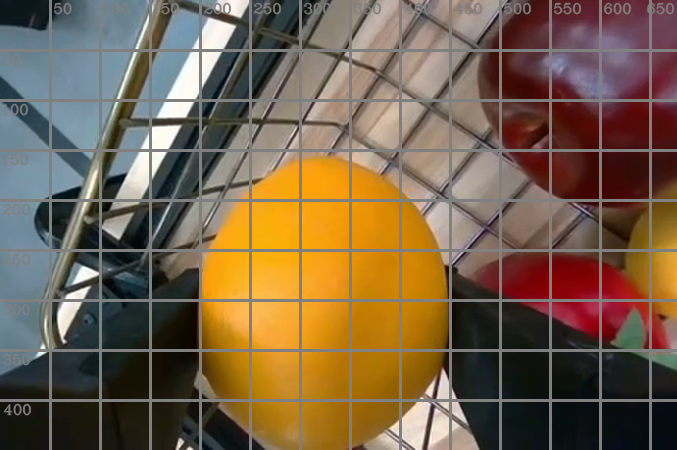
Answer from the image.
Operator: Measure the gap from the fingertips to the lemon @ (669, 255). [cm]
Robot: 12.0 cm, roughly.
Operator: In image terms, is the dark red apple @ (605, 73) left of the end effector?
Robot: no
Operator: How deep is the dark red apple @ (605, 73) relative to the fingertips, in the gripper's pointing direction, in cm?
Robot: Approx. 1.4 cm.
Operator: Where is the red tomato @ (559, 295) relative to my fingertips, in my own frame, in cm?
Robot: 8.2 cm to the right, 1.9 cm down and 2.8 cm forward in the gripper frame.
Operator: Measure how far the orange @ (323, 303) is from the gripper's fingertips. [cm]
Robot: I estimate 3.3 cm.
